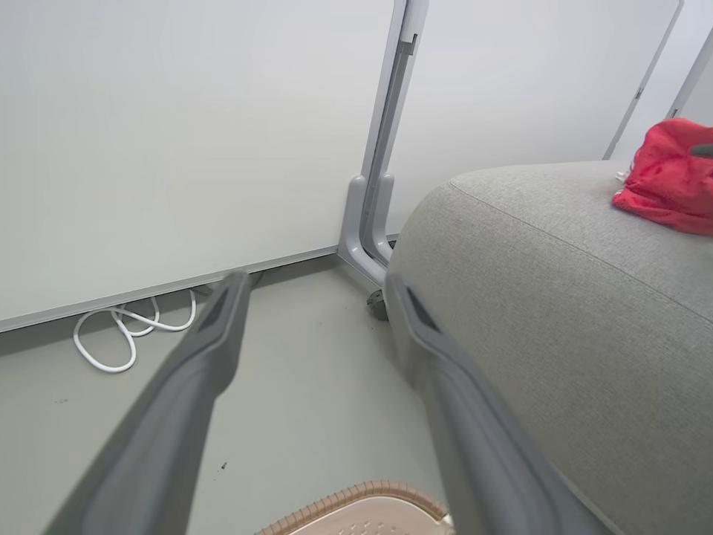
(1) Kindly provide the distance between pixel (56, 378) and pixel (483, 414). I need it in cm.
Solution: 65.5
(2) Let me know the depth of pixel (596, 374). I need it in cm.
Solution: 35.1
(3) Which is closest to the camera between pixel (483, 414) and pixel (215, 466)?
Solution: pixel (483, 414)
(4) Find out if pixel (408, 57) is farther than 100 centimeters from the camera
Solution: No.
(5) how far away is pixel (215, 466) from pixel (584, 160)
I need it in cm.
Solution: 145.8
